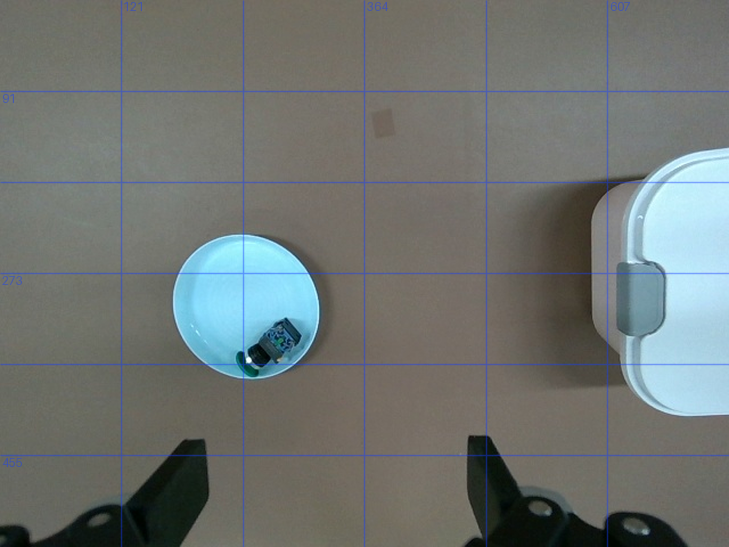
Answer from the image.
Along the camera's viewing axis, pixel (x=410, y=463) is 59.2 centimetres out.
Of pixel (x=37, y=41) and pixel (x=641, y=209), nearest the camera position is pixel (x=641, y=209).
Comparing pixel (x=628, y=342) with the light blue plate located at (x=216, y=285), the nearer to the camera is pixel (x=628, y=342).
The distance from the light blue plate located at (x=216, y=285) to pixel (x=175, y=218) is 9.8 centimetres.
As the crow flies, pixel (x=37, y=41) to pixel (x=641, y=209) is 68.1 centimetres.
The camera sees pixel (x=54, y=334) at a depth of 59.3 centimetres.
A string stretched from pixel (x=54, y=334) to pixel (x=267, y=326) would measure 29.7 centimetres.
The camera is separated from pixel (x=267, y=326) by 56.8 centimetres.
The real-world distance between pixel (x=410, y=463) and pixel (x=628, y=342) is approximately 33.1 centimetres.
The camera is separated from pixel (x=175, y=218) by 55.2 centimetres.
